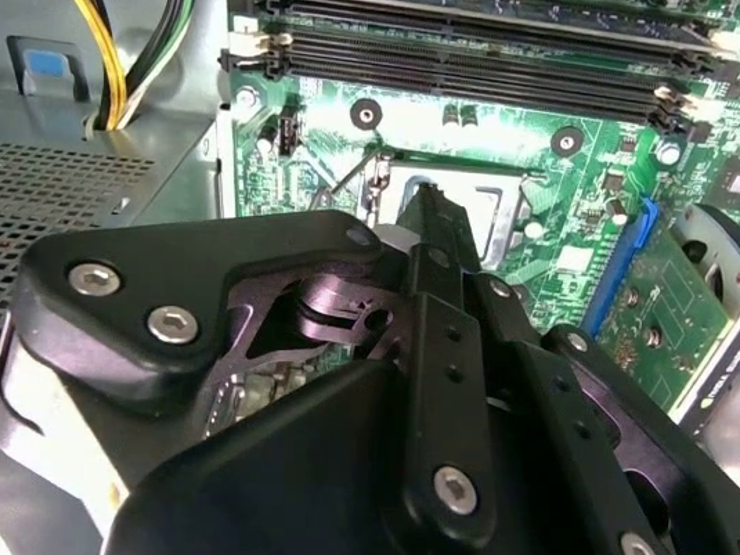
- The spot at <544, 313> or the spot at <414, 534>: which one is farther away from the camera?
= spot at <544, 313>
- Checking: how far is the spot at <728, 399> from my camera right now (centimetres)? No need to be exact. Digits only.
= 27
- Is the spot at <90, 40> in front of the spot at <711, 255>, as seen from the camera? Reply YES or NO.
= NO.
- How far does the spot at <155, 86> lie from the point of view of this shot (centimetres)? No need to be exact. Digits only.
= 20
- What is the distance between the camera and the spot at <141, 201> (centimetres)? No need to be exact. Digits only.
= 16
- Compute the norm of the vector from the spot at <728, 399> to the spot at <141, 201>. In centimetres, please. No need to be exact. Digits only.
= 29
- The spot at <544, 313> and the spot at <711, 255>: distance (centimetres)? No need to be exact. Digits only.
= 9
